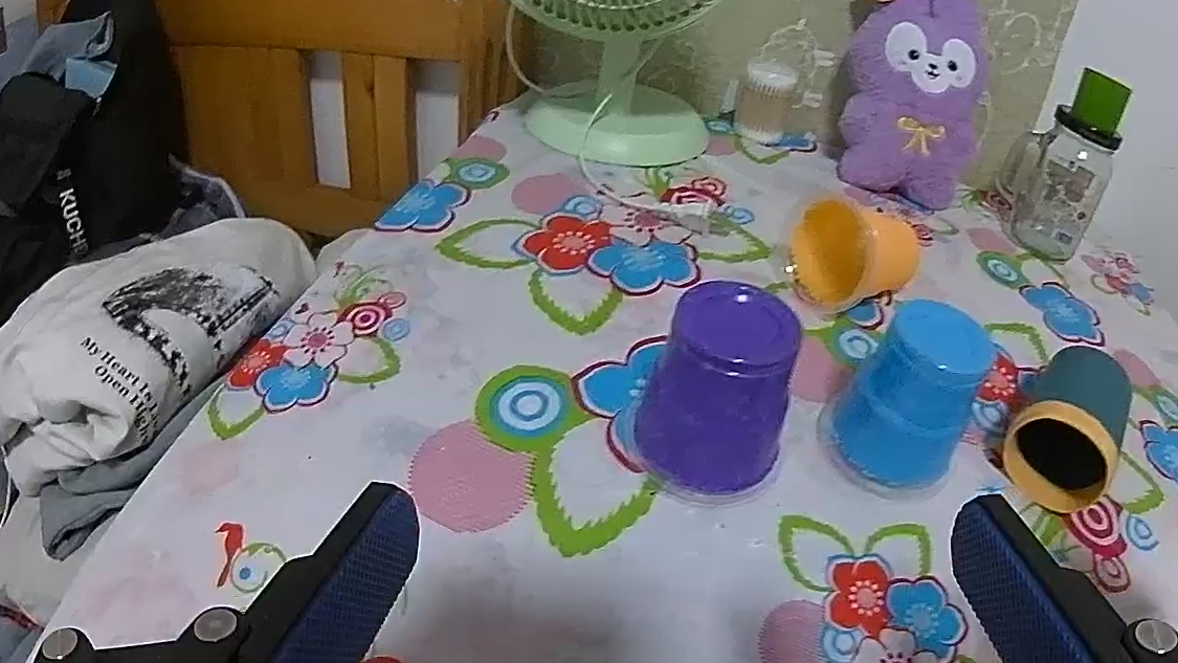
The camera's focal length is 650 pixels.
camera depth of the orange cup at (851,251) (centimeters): 40
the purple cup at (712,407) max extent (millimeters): 94
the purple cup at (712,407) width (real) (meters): 0.06
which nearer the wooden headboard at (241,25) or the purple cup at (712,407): purple cup
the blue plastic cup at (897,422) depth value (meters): 0.28
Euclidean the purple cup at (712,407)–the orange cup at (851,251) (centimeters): 19
